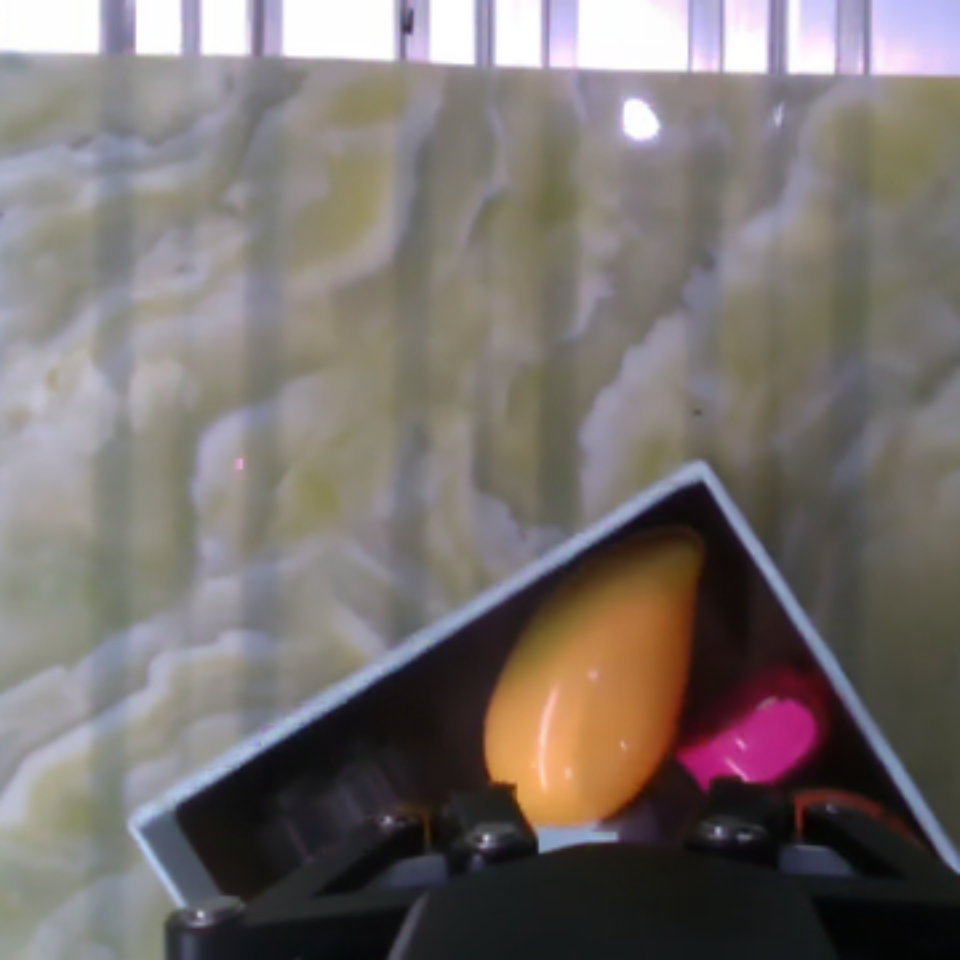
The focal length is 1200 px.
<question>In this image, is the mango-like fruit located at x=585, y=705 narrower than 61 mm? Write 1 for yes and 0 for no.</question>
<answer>1</answer>
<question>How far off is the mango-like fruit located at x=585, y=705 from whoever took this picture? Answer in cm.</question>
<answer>28.9 cm</answer>
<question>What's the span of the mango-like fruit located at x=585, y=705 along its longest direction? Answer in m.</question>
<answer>0.069 m</answer>
